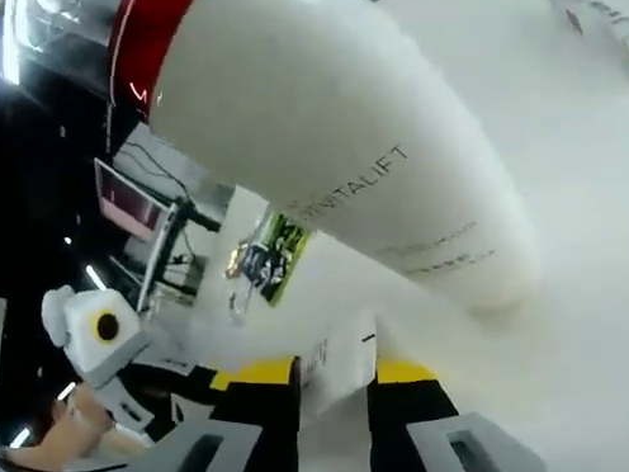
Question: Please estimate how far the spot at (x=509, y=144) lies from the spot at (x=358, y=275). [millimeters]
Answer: The segment joining the spot at (x=509, y=144) and the spot at (x=358, y=275) has a length of 115 mm.

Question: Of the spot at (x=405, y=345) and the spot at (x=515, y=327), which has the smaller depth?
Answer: Of the spot at (x=405, y=345) and the spot at (x=515, y=327), the lower depth value goes to the spot at (x=515, y=327).

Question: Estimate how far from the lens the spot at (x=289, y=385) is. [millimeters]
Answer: The spot at (x=289, y=385) is at a depth of 83 mm.

